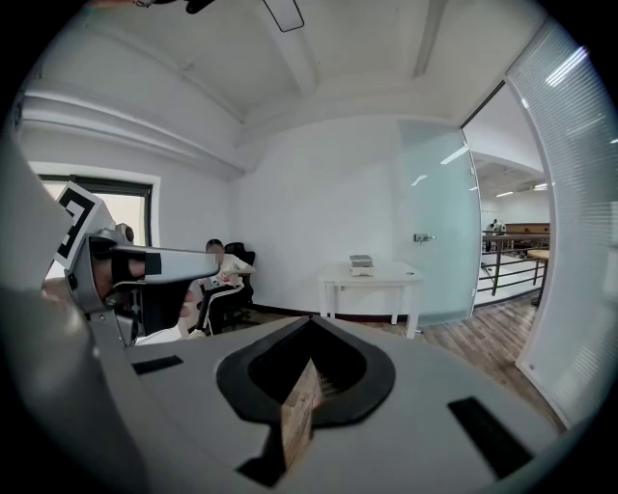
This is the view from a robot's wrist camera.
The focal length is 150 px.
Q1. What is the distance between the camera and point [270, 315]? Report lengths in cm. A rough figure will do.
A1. About 187 cm.

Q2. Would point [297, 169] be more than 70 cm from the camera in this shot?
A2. yes

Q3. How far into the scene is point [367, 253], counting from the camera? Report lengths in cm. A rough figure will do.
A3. About 152 cm from the camera.

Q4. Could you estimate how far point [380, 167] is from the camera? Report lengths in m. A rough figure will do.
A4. 1.37 m from the camera.

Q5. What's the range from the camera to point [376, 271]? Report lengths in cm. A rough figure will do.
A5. That's 113 cm.

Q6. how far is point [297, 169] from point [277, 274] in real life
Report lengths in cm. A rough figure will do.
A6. My estimate is 134 cm.

